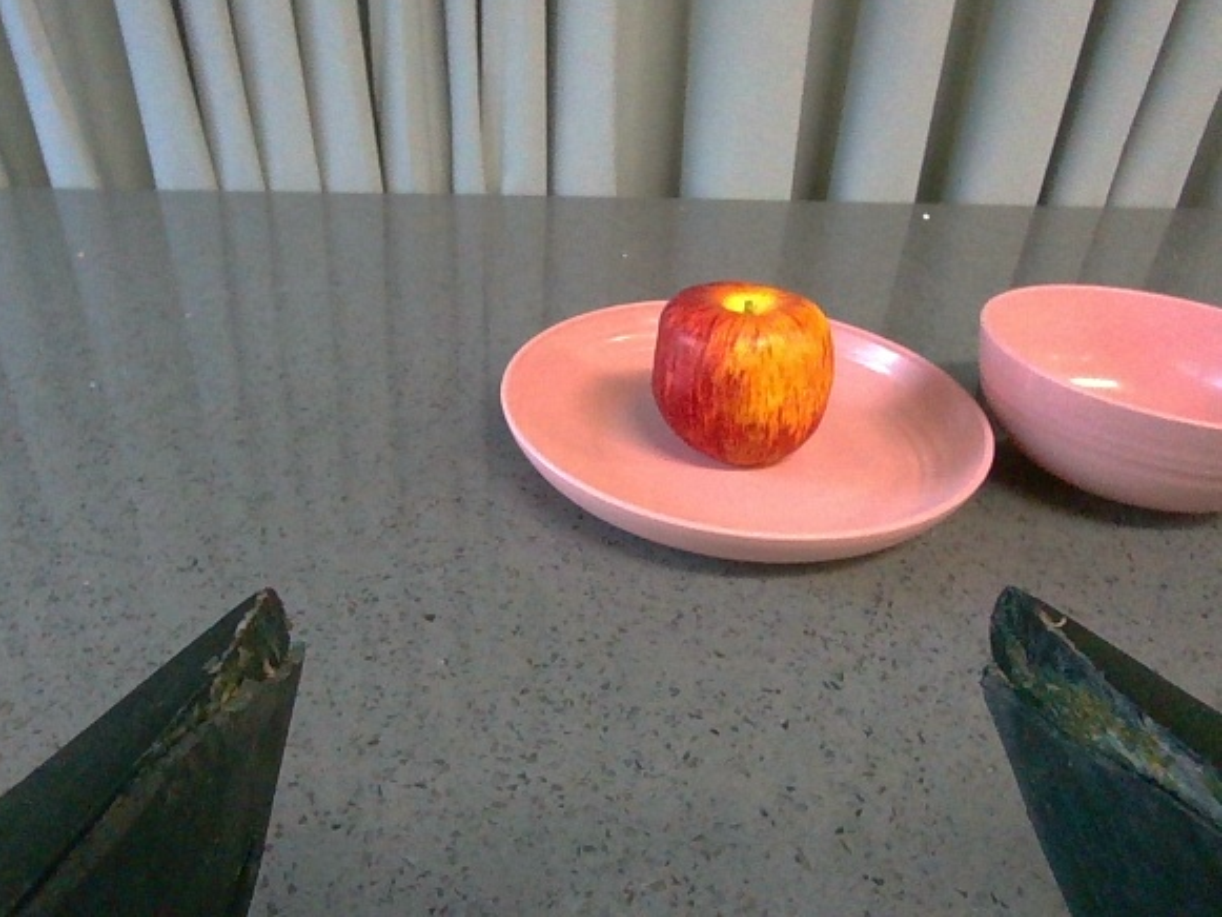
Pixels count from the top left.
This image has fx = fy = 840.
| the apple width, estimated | 64 millimetres. |
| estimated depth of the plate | 339 millimetres. |
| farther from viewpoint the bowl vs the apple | The bowl. |
